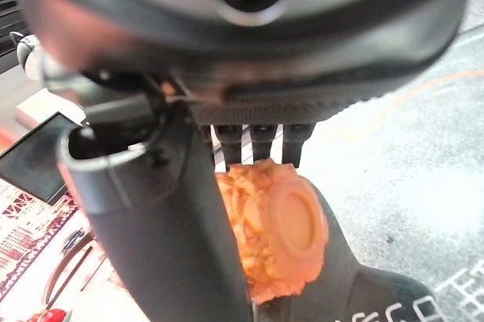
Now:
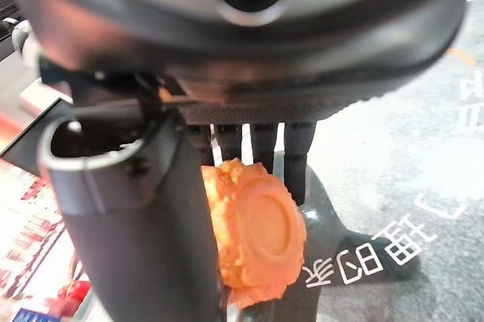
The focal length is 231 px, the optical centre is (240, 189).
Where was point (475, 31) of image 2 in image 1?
out of view
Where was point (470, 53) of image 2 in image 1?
out of view
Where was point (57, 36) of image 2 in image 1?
on the gripper
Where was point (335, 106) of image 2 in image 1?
on the gripper
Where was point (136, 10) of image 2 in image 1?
on the gripper
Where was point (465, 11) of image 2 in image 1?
on the gripper
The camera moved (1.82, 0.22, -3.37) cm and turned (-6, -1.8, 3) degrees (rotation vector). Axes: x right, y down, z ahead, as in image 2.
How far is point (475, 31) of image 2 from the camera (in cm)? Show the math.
In image 1: out of view, so can't triangulate
Depth by eye ≈ 18.0 cm
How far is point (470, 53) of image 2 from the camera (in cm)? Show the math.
In image 1: out of view, so can't triangulate
Depth by eye ≈ 17.6 cm
